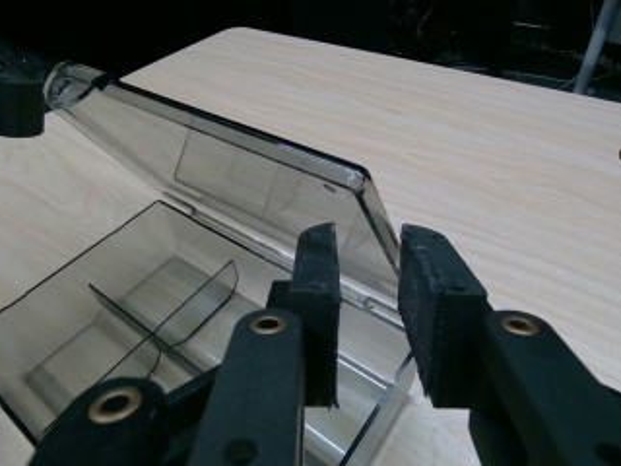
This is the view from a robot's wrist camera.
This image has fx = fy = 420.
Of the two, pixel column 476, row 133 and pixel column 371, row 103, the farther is pixel column 371, row 103.
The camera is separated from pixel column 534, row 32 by 1.759 metres.
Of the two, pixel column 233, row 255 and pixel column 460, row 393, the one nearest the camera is pixel column 460, row 393.
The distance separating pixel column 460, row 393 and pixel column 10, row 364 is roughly 0.246 metres.
